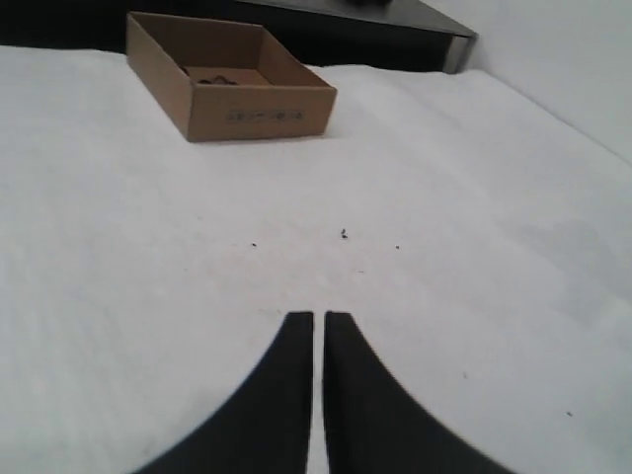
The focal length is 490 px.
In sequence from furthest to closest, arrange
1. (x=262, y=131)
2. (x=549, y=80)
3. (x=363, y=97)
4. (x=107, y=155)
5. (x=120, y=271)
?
(x=549, y=80), (x=363, y=97), (x=262, y=131), (x=107, y=155), (x=120, y=271)

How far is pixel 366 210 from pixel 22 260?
0.244 meters

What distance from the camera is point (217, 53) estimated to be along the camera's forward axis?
0.527 m

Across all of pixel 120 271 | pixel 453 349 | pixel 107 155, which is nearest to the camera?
pixel 120 271

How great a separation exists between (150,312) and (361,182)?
0.234 m

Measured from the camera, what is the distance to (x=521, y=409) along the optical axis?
0.283 m

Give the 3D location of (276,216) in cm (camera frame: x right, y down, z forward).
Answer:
(-2.9, 0.1, 36.0)

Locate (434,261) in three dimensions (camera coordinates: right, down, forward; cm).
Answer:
(9.1, 3.5, 37.4)

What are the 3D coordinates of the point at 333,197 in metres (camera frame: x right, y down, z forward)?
(0.014, -0.015, 0.403)

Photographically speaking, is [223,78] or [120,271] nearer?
[120,271]

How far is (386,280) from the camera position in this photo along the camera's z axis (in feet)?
1.109

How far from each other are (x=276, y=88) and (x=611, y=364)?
0.328 meters

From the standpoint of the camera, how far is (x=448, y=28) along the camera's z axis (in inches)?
32.59

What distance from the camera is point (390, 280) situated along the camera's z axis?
13.37 inches

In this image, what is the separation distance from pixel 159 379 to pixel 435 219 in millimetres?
271

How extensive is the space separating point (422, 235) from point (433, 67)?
543 mm

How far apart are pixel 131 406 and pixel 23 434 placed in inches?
1.65

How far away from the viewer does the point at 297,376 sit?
86 millimetres

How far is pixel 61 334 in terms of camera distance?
23.6 centimetres

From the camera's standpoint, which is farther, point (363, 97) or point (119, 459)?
point (363, 97)

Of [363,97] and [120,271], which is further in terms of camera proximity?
[363,97]

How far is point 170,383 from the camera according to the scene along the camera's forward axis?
232 mm

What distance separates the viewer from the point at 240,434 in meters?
0.068
